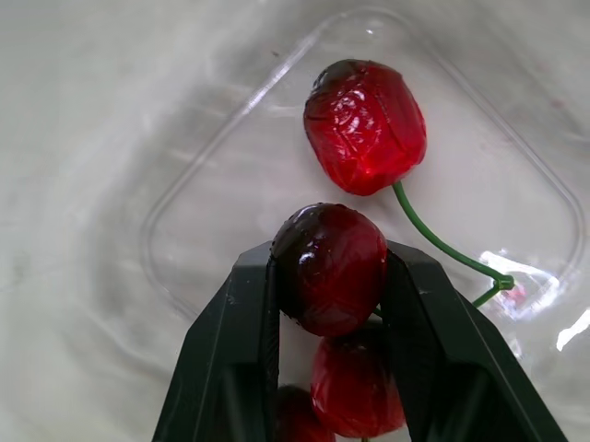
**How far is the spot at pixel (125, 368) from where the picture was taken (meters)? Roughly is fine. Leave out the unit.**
0.10

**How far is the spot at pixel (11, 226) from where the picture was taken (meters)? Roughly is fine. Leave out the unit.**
0.10

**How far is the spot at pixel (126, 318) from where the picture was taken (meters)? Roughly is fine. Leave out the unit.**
0.10

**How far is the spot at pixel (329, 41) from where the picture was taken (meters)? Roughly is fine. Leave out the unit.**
0.09

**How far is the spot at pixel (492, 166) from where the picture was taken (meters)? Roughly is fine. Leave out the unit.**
0.10

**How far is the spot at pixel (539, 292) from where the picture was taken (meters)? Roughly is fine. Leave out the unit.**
0.10

